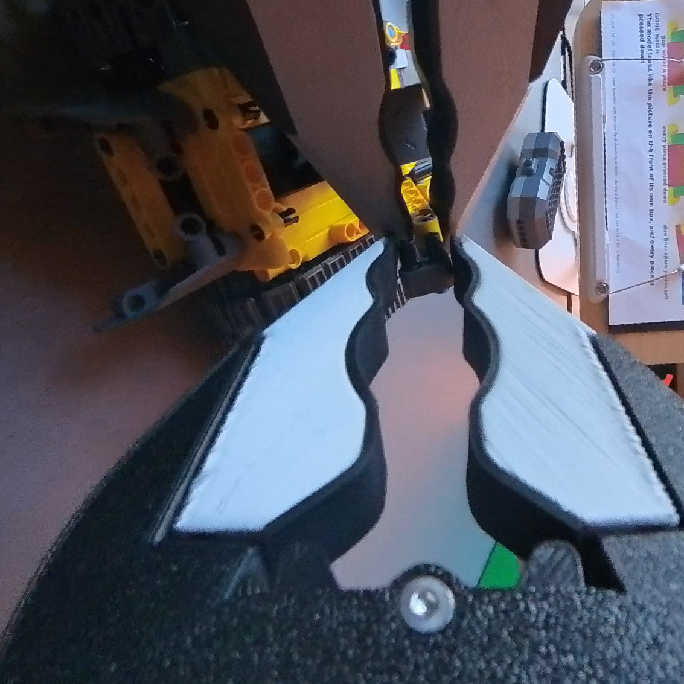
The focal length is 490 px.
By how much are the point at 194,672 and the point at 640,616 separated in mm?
45

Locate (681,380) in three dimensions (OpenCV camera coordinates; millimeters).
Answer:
(1150, 132, 1473)

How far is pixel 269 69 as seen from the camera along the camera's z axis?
0.341 feet

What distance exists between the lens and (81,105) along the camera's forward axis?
12.8 centimetres

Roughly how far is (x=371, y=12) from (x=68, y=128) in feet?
0.36

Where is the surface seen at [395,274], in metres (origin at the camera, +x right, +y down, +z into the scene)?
(0.016, -0.019, 0.130)

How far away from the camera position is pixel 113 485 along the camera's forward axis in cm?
7.7

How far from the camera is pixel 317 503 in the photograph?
0.229 ft

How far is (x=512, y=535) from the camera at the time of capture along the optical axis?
2.83 inches

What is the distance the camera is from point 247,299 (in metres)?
0.17

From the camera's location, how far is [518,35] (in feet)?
0.33

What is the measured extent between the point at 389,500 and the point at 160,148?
0.23 m

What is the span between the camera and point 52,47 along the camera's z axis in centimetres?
15.8

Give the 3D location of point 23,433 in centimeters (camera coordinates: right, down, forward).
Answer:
(-8.8, 2.5, 16.4)

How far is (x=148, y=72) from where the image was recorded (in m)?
0.14
